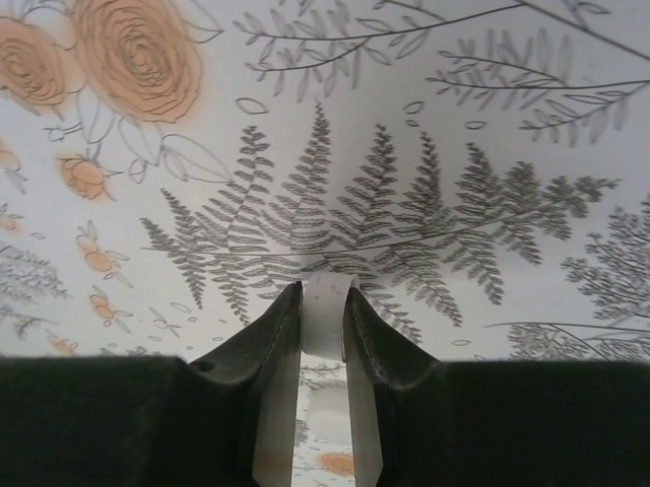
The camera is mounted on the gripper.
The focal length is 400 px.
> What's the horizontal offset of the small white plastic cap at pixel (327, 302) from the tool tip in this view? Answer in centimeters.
0.2 cm to the right
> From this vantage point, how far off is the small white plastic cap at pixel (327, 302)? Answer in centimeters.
About 13.2 cm
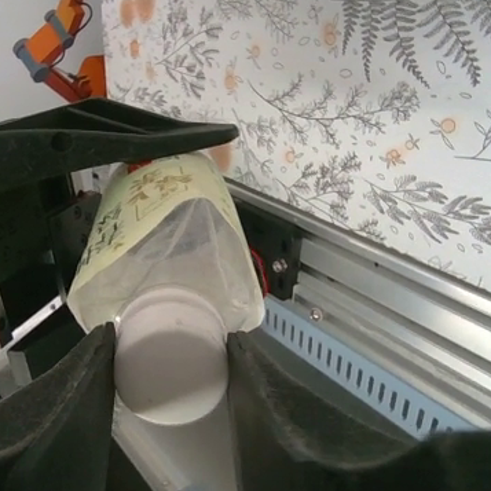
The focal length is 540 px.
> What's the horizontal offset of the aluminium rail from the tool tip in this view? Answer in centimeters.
16.6 cm to the right
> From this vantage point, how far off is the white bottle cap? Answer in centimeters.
About 13.4 cm
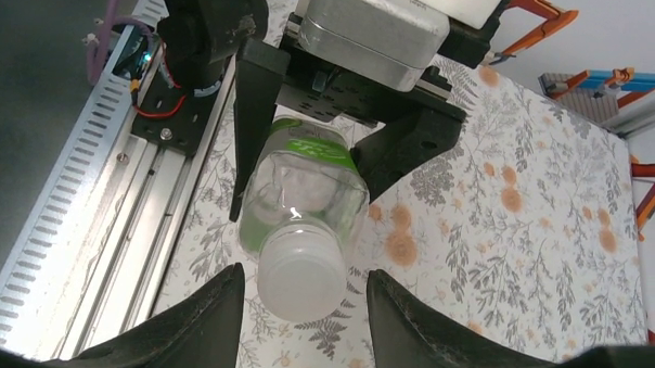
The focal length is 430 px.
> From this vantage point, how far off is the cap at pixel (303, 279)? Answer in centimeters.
About 14.1 cm
